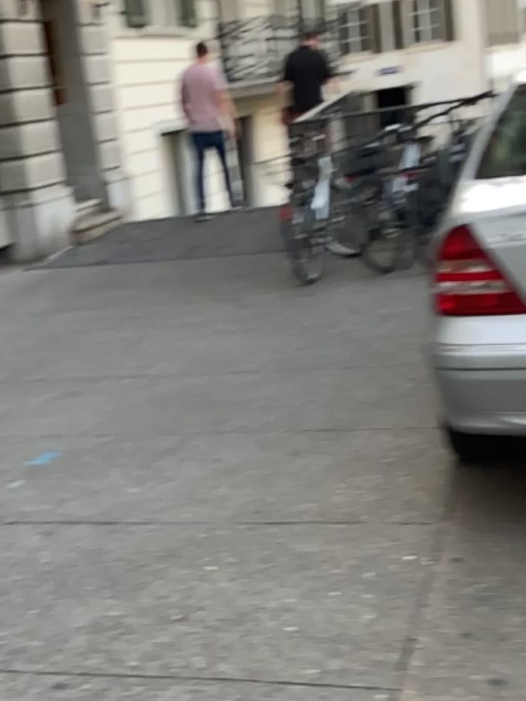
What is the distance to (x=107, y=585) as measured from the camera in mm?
3772

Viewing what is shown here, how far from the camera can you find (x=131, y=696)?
9.93 ft

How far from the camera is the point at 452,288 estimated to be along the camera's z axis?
3803 millimetres

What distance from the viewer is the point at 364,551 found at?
3.88 meters

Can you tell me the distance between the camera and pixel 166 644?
332 cm

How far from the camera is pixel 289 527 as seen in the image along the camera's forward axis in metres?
4.15
